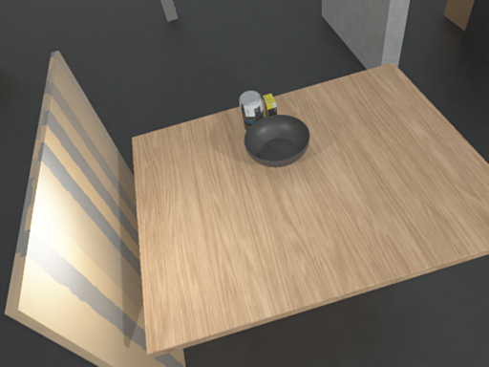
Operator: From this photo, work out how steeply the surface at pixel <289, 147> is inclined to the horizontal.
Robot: 1°.
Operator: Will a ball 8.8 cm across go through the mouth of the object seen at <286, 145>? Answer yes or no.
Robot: Yes.
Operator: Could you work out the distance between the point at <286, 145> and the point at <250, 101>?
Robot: 16.8 cm.
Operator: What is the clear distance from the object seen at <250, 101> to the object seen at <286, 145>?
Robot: 1.6 cm.
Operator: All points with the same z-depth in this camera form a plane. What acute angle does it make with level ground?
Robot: 40°.
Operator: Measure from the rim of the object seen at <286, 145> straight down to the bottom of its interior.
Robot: 6.1 cm.
